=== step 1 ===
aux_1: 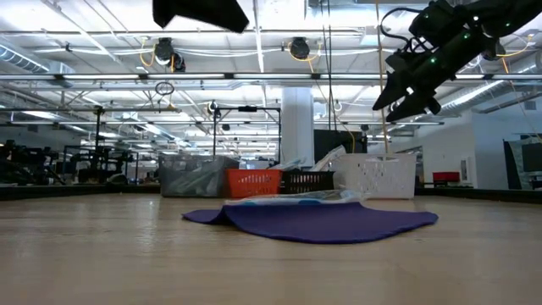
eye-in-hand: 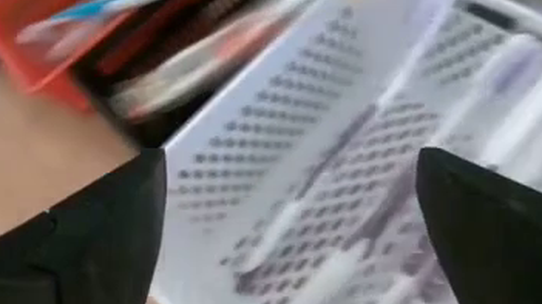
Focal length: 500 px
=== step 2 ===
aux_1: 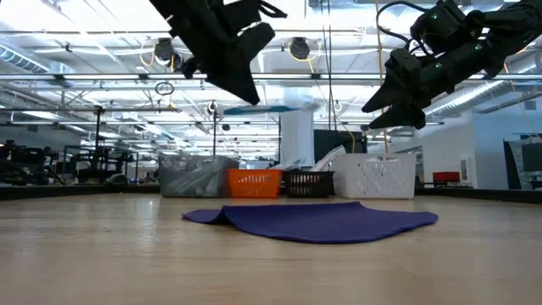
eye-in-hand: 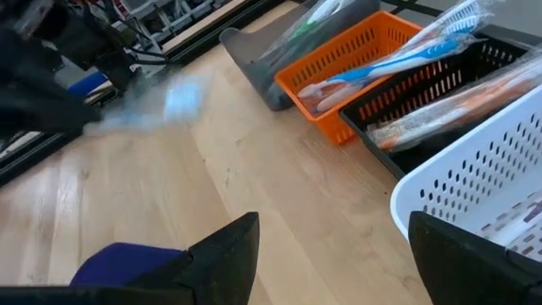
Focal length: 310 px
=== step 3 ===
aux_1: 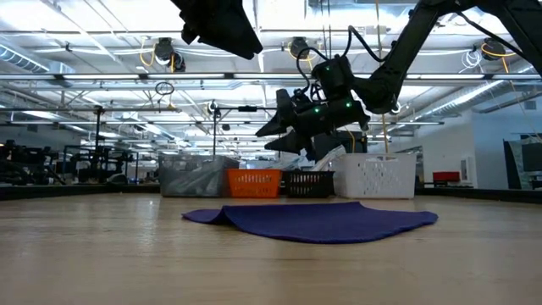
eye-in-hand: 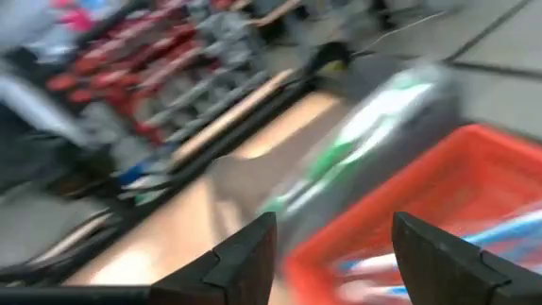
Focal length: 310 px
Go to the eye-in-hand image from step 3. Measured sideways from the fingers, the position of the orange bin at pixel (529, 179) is 0.115 m to the right.
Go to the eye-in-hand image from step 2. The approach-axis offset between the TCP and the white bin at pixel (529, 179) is 0.119 m.
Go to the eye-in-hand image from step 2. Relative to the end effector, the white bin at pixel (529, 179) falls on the right.
